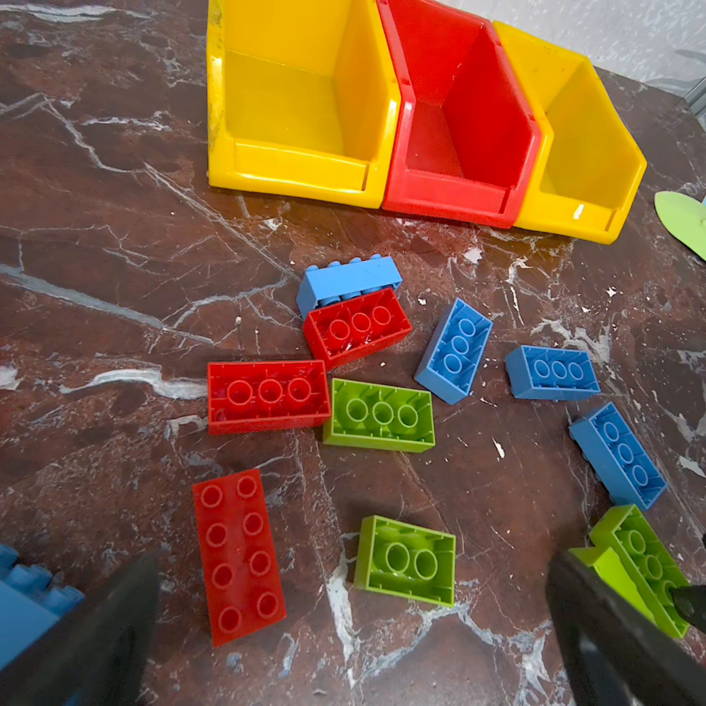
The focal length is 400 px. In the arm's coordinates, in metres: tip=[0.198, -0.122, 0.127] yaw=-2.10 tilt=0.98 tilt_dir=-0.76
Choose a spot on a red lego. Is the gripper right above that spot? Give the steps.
Red lego: at (233, 530)
Going straight down, the gripper lands at: (273, 576)
Offset right in the image ~ -0.020 m
Offset up in the image ~ 0.018 m
Image right, in the arm's axes = (cos(yaw), sin(yaw)) = (cos(-2.10), sin(-2.10)) = (-0.505, -0.863)
Image up, in the arm's axes = (-sin(yaw), cos(yaw)) = (0.863, -0.505)
Move = offset right * image right + offset up * image up = -0.020 * (-0.505, -0.863) + 0.018 * (0.863, -0.505) = (0.026, 0.008) m
Goal = tip + move = (0.198, -0.122) + (0.026, 0.008) = (0.224, -0.114) m
Distance to move = sqrt(0.026**2 + 0.008**2) = 0.027 m
Lined up (within 0.02 m)? 0.027 >= 0.02, so no
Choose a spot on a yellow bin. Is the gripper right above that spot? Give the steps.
Yellow bin: at (304, 94)
Going straight down, the gripper lands at: (273, 576)
Offset right in the image ~ 0.000 m
Offset up in the image ~ 0.352 m
Image right, in the arm's axes = (cos(yaw), sin(yaw)) = (cos(-2.10), sin(-2.10)) = (-0.505, -0.863)
Image up, in the arm's axes = (-sin(yaw), cos(yaw)) = (0.863, -0.505)
Move = offset right * image right + offset up * image up = 0.000 * (-0.505, -0.863) + 0.352 * (0.863, -0.505) = (0.304, -0.178) m
Goal = tip + move = (0.198, -0.122) + (0.304, -0.178) = (0.502, -0.300) m
Distance to move = sqrt(0.304**2 + (-0.178)**2) = 0.352 m
Lined up (within 0.02 m)? 0.352 >= 0.02, so no
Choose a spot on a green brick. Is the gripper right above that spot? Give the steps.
Green brick: at (406, 555)
Going straight down, the gripper lands at: (273, 576)
Offset right in the image ~ 0.069 m
Offset up in the image ~ 0.009 m
Image right, in the arm's axes = (cos(yaw), sin(yaw)) = (cos(-2.10), sin(-2.10)) = (-0.505, -0.863)
Image up, in the arm's axes = (-sin(yaw), cos(yaw)) = (0.863, -0.505)
Move = offset right * image right + offset up * image up = 0.069 * (-0.505, -0.863) + 0.009 * (0.863, -0.505) = (-0.027, -0.064) m
Goal = tip + move = (0.198, -0.122) + (-0.027, -0.064) = (0.171, -0.186) m
Distance to move = sqrt((-0.027)**2 + (-0.064)**2) = 0.069 m
Lined up (within 0.02 m)? 0.069 >= 0.02, so no
